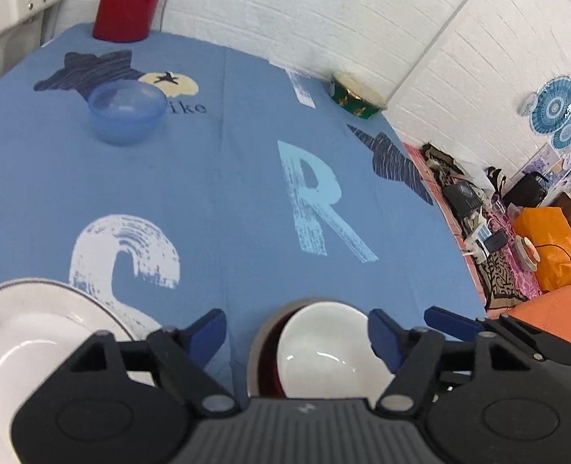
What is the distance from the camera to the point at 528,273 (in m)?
0.884

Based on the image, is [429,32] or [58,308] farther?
[429,32]

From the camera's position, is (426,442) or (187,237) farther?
(187,237)

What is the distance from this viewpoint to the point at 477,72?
2.448ft

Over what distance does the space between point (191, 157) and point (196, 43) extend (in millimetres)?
442

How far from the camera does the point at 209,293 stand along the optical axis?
0.877 feet

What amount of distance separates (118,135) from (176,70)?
239mm

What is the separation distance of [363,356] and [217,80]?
1.706ft

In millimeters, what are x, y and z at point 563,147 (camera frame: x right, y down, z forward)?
(1390, -448, 1012)

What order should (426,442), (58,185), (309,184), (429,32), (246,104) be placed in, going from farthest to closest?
(429,32)
(246,104)
(309,184)
(58,185)
(426,442)

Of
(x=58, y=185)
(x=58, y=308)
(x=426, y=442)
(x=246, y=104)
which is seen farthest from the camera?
(x=246, y=104)

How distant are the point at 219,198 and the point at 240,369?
0.619 ft

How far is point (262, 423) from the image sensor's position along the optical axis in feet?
0.173

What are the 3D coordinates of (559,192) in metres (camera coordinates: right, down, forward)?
(1.667, -0.261, 1.296)

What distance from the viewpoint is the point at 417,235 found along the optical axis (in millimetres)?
480

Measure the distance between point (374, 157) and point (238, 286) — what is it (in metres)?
0.425

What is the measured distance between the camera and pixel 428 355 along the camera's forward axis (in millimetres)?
79

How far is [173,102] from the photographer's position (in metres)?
0.420

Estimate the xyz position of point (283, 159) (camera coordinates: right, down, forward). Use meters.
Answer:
(-0.004, -0.107, 0.442)

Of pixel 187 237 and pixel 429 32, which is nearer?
pixel 187 237

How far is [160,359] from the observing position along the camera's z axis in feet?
0.254

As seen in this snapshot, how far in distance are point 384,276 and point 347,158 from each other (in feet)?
0.807

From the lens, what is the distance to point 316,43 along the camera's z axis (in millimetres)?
684
